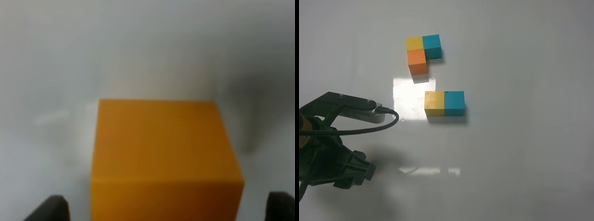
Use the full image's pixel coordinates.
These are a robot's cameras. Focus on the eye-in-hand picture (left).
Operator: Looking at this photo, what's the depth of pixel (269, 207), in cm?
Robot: 8.9
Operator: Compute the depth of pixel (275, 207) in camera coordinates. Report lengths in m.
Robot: 0.086
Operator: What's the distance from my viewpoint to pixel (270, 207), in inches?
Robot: 3.5
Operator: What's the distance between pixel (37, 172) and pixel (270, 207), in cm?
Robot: 8.3
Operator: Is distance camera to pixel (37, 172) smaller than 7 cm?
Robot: no
